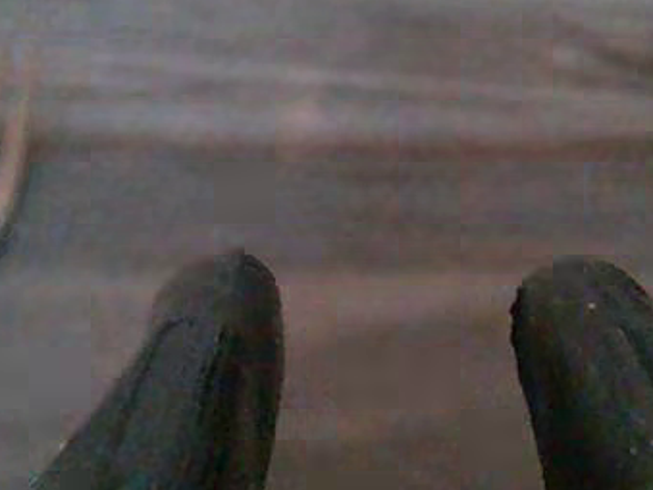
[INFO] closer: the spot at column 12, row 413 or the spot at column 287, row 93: the spot at column 12, row 413
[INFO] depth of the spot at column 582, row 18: 0.247 m
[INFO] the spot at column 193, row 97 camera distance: 0.177 m
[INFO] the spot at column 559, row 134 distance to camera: 0.197 m
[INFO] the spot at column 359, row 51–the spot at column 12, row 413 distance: 0.131 m
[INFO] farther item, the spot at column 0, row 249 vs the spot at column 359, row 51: the spot at column 359, row 51
